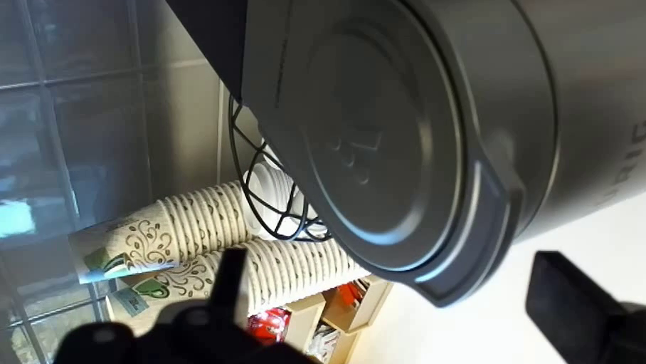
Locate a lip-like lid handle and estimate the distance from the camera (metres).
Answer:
(462, 264), 0.172 metres

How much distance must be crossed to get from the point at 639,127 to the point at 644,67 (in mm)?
21

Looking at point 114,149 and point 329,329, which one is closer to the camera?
point 114,149

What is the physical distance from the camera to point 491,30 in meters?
0.165

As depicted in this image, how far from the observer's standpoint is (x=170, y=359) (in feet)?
0.354

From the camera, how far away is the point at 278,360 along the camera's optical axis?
0.091 m

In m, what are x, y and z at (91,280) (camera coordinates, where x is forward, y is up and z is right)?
(0.579, -0.113, -0.268)

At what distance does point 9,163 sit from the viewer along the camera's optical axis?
1.913ft

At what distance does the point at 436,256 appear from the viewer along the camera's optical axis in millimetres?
181

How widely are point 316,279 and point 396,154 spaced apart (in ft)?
1.585

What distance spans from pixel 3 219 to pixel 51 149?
0.400 ft

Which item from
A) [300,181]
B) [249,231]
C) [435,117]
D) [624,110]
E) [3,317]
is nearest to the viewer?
[435,117]

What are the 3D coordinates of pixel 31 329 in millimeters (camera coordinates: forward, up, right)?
(785, -233, -460)

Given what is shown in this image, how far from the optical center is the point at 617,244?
47.5cm

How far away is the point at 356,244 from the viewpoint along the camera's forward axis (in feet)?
0.727

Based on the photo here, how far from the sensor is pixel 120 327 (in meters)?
0.107

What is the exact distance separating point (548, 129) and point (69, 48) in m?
0.510

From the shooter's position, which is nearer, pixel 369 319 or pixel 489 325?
pixel 489 325
